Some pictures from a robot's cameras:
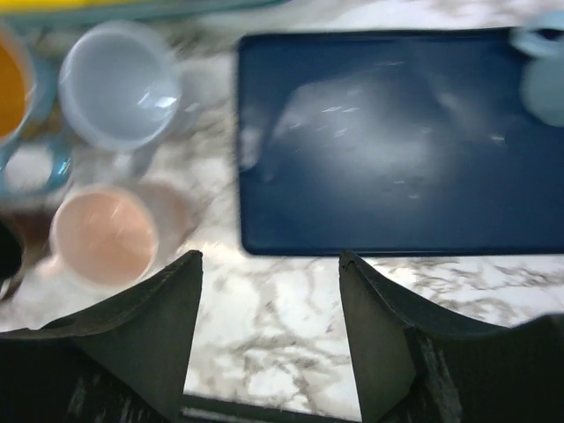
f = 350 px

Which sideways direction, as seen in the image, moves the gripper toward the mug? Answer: left
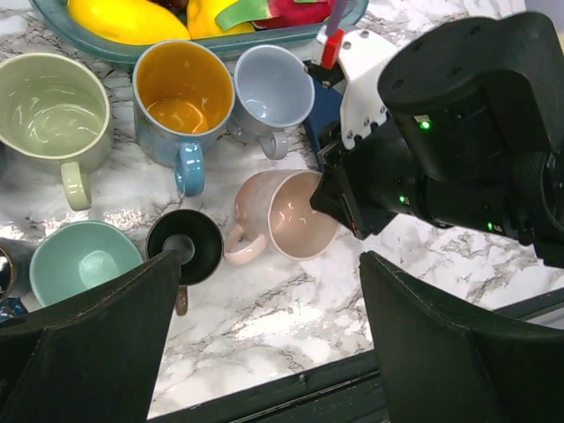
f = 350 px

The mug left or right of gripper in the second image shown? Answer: left
